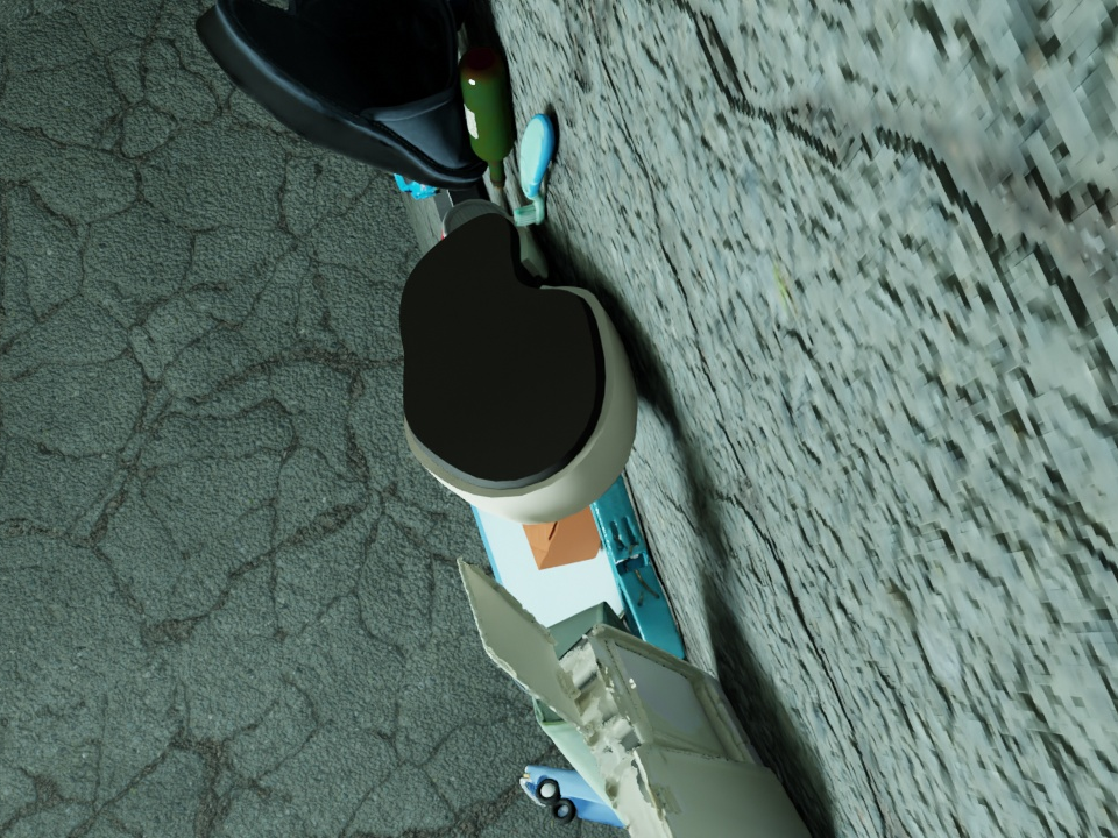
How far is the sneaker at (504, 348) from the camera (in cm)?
57.4
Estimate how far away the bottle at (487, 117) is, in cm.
59.9
